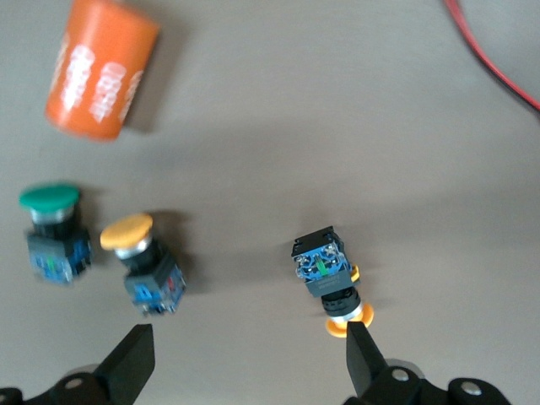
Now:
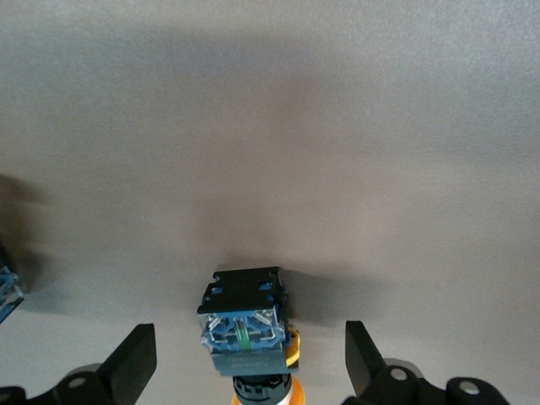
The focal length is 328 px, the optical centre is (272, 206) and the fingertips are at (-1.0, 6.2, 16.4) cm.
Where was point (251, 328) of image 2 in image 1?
[325, 259]
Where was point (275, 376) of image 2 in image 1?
[346, 290]
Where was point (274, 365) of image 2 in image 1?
[344, 281]
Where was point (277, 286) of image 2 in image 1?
[334, 235]
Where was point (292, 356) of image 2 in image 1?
[354, 275]
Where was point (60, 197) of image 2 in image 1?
[200, 215]
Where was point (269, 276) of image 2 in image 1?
[328, 230]
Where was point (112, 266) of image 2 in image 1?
[235, 252]
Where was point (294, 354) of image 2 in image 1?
[355, 274]
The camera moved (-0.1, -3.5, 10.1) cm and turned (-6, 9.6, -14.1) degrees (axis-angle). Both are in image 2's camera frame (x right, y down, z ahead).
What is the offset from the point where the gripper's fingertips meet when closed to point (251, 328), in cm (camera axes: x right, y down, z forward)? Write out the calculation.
In image 1: (325, 259)
Lens distortion: small
Corrected for the turn = (325, 259) rotated by (6, -9.6, 14.1) degrees = (260, 228)
Parallax in y = 228 - 328 = -100 px
Pixels from centre = 228 - 206 = 22 px
Depth = (focal length × move down - pixels from centre × move ahead) / parallax = (328 × (-3.5) - 22 × 10.1) / (-100) = (-1148 - 222.2) / (-100) = -1370.2 / (-100) = 13.7 cm
Right of the camera = (x - centre x) × depth / focal length = (251 - 272) × 13.7 / 328 = -0.9 cm
Down from the camera = (y - centre y) × depth / focal length = (328 - 206) × 13.7 / 328 = 5.1 cm
From the fingertips = (right, down, depth) - fingertips = (-0.9, 5.1, 13.7) - (-1.0, 6.2, 16.4) = (0.1, -1.1, -2.7) cm
Would the fingertips close on that exact spot? maybe
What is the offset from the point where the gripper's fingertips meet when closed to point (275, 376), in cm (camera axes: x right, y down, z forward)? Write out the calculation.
In image 1: (346, 290)
Lens distortion: small
Corrected for the turn = (346, 290) rotated by (6, -9.6, 14.1) degrees = (272, 261)
Parallax in y = 261 - 376 = -115 px
Pixels from centre = 261 - 206 = 55 px
Depth = (focal length × move down - pixels from centre × move ahead) / parallax = (328 × (-3.5) - 55 × 10.1) / (-115) = (-1148 - 555.5) / (-115) = -1703.5 / (-115) = 14.8 cm
Right of the camera = (x - centre x) × depth / focal length = (275 - 272) × 14.8 / 328 = 0.1 cm
Down from the camera = (y - centre y) × depth / focal length = (376 - 206) × 14.8 / 328 = 7.7 cm
From the fingertips = (right, down, depth) - fingertips = (0.1, 7.7, 14.8) - (-1.0, 6.2, 16.4) = (1.1, 1.5, -1.6) cm
Would the fingertips close on that exact spot? maybe
